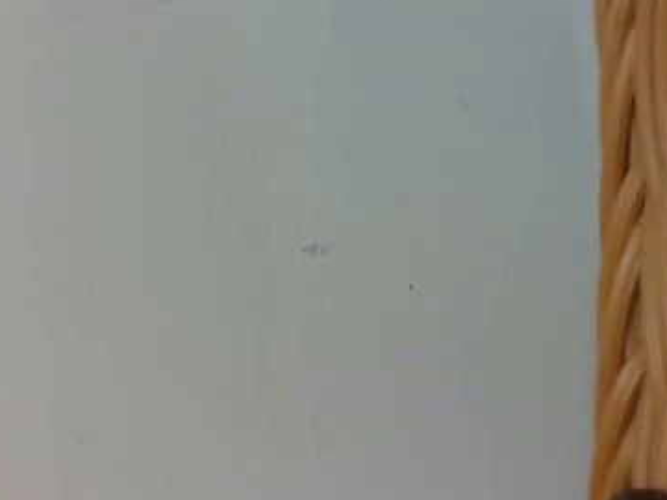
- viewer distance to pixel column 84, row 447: 242 mm
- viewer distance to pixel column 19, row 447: 237 mm
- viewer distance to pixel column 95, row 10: 263 mm
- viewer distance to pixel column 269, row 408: 239 mm
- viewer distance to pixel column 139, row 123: 257 mm
